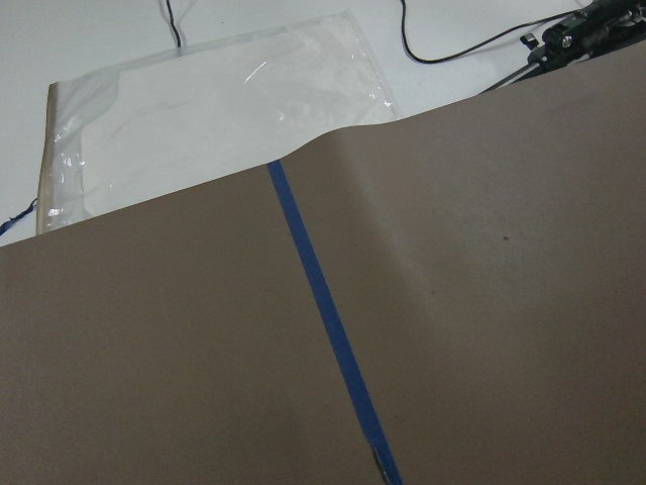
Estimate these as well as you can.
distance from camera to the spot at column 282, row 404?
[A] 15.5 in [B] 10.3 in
[B] 10.3 in
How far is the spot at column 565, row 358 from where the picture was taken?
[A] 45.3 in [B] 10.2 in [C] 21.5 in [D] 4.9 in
[B] 10.2 in
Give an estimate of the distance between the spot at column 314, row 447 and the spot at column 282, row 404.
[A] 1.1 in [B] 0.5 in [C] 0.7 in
[A] 1.1 in
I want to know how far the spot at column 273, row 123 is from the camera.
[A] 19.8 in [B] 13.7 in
[A] 19.8 in
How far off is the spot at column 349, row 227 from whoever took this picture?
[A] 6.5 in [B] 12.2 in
[B] 12.2 in
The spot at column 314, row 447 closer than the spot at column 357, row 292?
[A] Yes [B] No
[A] Yes
